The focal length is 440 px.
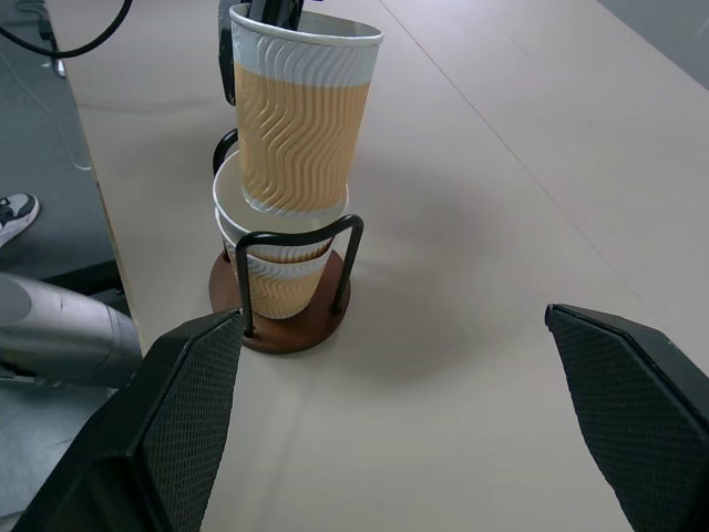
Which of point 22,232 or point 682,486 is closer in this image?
point 682,486

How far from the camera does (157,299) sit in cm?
31.0

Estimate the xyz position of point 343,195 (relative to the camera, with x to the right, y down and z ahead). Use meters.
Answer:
(-0.003, -0.037, 0.227)

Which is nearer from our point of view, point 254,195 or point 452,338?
point 254,195

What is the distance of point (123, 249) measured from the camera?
0.326m

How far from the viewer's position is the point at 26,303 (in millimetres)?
403

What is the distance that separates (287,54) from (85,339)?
414 mm

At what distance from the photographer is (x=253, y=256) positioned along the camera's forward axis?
0.750 ft

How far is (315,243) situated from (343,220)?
20 mm

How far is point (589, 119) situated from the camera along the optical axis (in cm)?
52.4

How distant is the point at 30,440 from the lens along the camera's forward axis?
0.888m

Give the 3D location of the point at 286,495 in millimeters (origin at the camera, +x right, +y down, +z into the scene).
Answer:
(-38, 137, 260)

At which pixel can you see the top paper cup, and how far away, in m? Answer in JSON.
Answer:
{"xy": [301, 123], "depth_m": 0.177}

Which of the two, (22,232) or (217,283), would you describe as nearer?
(217,283)

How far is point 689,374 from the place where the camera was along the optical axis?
6.7 centimetres

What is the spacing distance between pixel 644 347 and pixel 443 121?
1.437ft

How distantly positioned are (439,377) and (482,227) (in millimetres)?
155

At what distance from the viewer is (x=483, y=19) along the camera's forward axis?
608 mm
